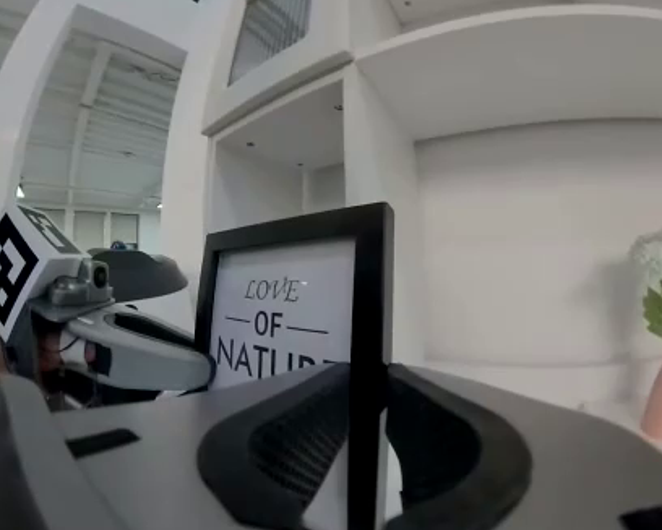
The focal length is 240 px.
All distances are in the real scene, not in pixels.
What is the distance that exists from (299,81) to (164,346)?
1.004ft

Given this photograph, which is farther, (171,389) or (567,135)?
(567,135)

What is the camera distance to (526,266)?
0.331 meters

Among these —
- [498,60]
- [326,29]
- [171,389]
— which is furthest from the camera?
[326,29]

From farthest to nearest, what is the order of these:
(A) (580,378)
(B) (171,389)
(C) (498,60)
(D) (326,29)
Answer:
(A) (580,378), (D) (326,29), (C) (498,60), (B) (171,389)

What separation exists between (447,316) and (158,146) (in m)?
4.068

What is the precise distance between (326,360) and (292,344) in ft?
0.075

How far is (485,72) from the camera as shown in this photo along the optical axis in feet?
0.670

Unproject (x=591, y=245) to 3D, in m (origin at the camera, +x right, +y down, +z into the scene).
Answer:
(0.414, -0.025, 0.263)

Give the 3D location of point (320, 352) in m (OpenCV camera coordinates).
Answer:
(-0.006, 0.047, 0.129)

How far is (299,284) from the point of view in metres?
0.139

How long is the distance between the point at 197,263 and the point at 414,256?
886 mm

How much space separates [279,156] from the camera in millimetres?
459

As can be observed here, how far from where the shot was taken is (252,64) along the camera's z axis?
1.018 ft

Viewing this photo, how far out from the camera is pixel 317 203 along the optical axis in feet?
1.849

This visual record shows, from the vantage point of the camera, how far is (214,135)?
1.241 ft

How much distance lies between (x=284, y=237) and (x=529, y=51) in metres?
0.313

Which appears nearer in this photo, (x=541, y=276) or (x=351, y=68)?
(x=351, y=68)

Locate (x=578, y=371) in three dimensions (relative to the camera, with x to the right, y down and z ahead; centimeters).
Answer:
(39.6, 18.8, 26.6)

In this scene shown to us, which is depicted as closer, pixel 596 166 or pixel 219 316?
pixel 219 316

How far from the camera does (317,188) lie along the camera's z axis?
561 mm

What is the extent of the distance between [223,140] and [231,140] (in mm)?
14

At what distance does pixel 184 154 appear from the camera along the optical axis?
1042mm
